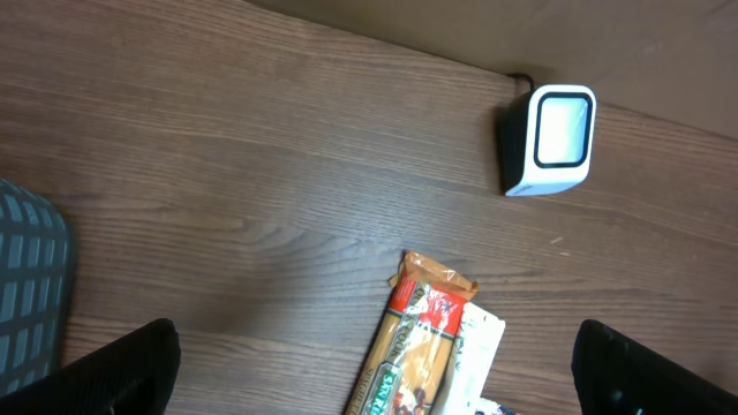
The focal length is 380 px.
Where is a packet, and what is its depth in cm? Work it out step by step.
Pixel: (400, 375)
Endpoints: (378, 332), (446, 359)
Size in pixels = √((446 - 378)² + (359 - 332)²) = 73 px
True size ≈ 8.1 cm
Distance = focal length · true size / size in pixels = 380 · 8.1 / 73 = 42.2 cm
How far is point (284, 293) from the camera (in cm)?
41.7
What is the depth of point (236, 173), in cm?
42.2
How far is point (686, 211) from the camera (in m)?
0.552
